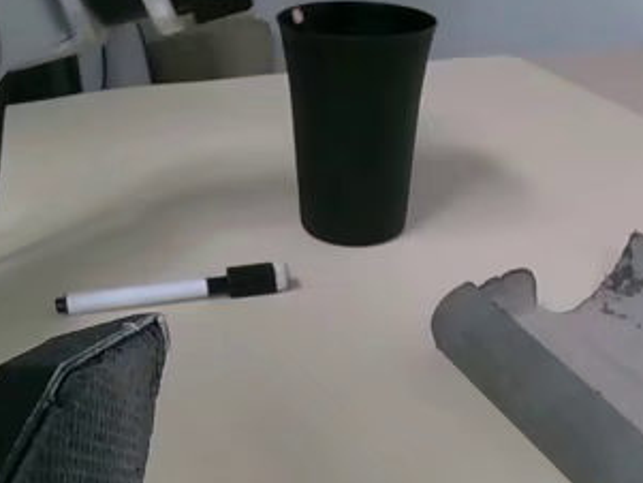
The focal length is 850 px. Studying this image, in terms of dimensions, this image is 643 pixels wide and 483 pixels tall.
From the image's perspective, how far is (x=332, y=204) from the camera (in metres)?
0.45

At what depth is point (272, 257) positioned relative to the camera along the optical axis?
0.45 metres

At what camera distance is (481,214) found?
0.50m

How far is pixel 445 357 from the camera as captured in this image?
1.209 feet

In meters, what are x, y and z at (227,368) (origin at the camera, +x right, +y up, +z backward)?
(-0.040, -0.055, -0.363)

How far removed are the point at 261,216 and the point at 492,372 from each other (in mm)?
201

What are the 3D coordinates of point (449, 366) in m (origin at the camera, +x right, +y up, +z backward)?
(0.057, -0.055, -0.363)

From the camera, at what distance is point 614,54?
0.86 metres

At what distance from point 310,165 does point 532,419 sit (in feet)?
0.64

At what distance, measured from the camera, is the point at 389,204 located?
45.9 centimetres

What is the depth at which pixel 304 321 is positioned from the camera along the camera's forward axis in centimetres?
39.6

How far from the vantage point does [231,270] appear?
416mm

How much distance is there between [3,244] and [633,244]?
0.33m

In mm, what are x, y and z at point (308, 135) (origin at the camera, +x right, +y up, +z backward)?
(-6, 55, -443)

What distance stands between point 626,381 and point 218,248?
223mm

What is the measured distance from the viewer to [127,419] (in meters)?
0.09
